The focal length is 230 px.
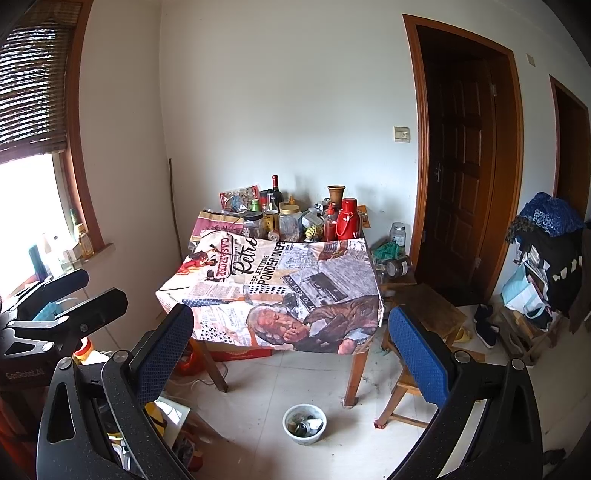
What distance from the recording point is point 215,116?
1.176 meters

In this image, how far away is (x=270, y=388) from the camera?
3.586 feet

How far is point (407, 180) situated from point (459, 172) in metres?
0.977

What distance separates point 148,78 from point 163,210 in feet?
2.939

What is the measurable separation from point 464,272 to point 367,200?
1348 millimetres

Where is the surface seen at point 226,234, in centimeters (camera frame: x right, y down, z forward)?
(-31.3, -2.4, 102.5)

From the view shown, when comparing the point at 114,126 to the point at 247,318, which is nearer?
the point at 247,318

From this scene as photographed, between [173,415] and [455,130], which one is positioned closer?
[173,415]

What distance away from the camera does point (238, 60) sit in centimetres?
101.1

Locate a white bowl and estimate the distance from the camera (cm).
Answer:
(304, 424), 79.8 cm

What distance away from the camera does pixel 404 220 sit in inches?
50.63

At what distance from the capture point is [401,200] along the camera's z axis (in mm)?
1240

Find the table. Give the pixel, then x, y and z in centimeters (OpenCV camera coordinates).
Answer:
(281, 295), at (-4.5, 17.3, 71.9)

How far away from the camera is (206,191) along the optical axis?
4.518ft

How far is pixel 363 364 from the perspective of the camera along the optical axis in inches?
30.34

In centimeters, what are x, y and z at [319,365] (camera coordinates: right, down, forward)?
(14.4, 74.0, 122.7)

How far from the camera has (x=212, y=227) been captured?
1112 mm

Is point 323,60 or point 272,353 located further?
point 272,353

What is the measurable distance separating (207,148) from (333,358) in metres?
1.487
